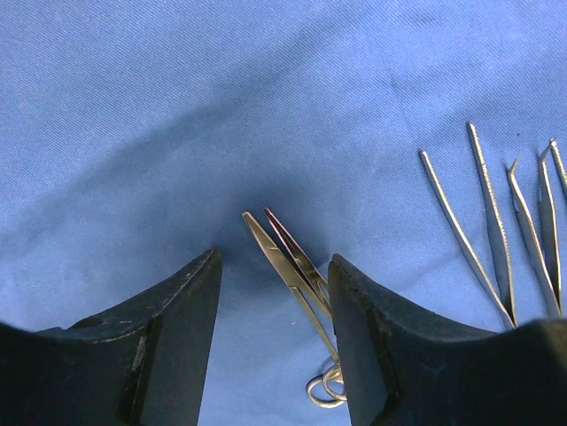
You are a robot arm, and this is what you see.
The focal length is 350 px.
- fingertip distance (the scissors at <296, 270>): 0.5 in
